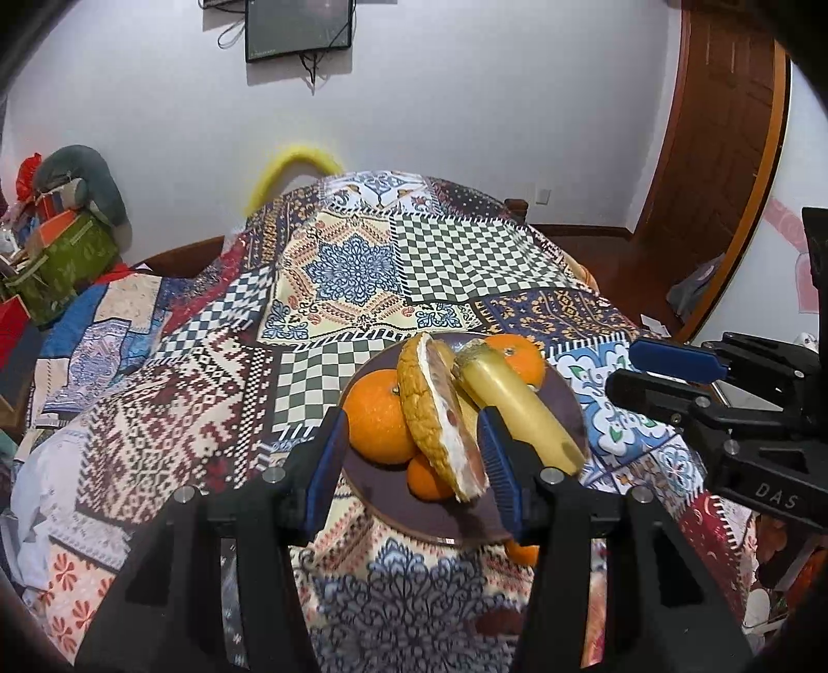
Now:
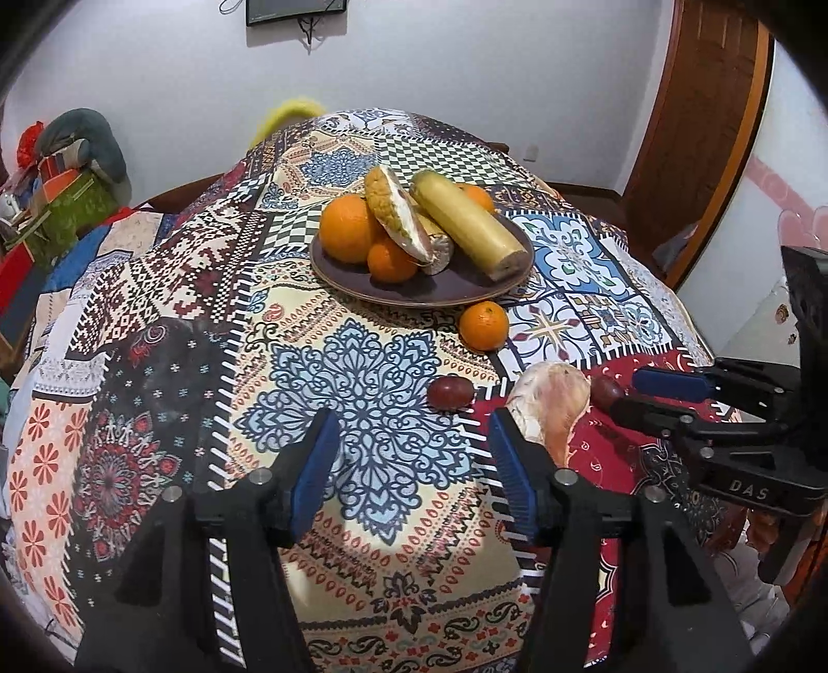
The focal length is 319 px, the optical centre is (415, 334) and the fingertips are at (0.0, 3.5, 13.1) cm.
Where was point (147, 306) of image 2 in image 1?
[156, 495]
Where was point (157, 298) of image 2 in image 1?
[164, 488]
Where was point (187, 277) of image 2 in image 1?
[194, 473]
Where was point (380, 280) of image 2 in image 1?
[421, 496]
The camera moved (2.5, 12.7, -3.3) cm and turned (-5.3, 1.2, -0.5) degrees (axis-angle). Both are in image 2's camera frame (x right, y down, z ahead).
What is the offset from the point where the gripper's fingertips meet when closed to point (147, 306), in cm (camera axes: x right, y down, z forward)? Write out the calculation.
Match in image 1: (156, 495)
Lens distortion: too large to triangulate
Depth ≈ 19.4 cm
Right of the camera ≈ -22.2 cm
Down from the camera ≈ -2.3 cm
Offset = (right, down, depth) − fingertips = (-22.2, -2.3, 19.4) − (0.0, 3.5, 13.1) = (-22.2, -5.8, 6.3) cm
Between the fingers? no
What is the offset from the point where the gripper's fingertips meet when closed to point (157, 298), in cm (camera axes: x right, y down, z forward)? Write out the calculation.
Match in image 1: (164, 488)
Lens distortion: too large to triangulate
Depth ≈ 19.8 cm
Right of the camera ≈ -21.3 cm
Down from the camera ≈ -2.9 cm
Offset = (right, down, depth) − fingertips = (-21.3, -2.9, 19.8) − (0.0, 3.5, 13.1) = (-21.3, -6.4, 6.7) cm
Between the fingers? no
